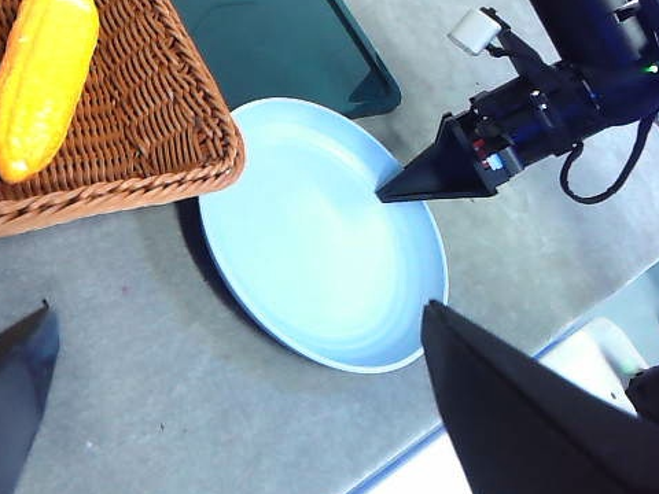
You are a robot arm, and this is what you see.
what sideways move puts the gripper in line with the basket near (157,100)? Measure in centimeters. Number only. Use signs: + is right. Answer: -5.5
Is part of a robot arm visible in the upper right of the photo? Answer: Yes, a black robot arm reaches in from the upper right.
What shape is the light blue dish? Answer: The light blue dish is round.
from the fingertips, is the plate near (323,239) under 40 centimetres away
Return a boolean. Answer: True
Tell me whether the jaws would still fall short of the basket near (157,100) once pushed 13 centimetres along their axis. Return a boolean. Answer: True
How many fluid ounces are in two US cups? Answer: 16 fluid ounces
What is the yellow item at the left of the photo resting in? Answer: A brown woven basket
